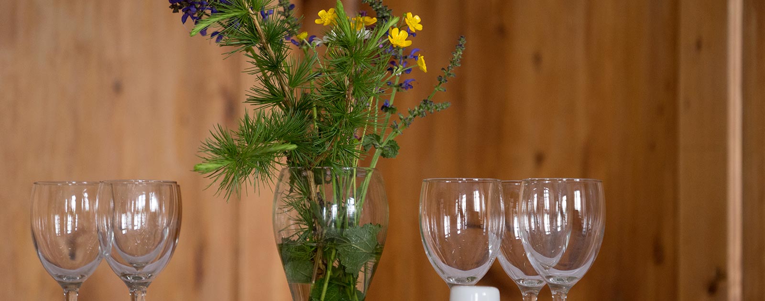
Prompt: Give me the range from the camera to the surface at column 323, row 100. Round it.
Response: 89 cm

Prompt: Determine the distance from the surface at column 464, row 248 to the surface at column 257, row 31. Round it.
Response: 27 cm

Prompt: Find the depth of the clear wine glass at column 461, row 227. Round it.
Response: 84 cm

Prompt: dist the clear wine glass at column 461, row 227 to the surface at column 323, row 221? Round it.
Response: 12 cm

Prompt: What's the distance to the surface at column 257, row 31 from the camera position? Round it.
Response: 89 cm

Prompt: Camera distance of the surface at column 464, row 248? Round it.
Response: 84 cm

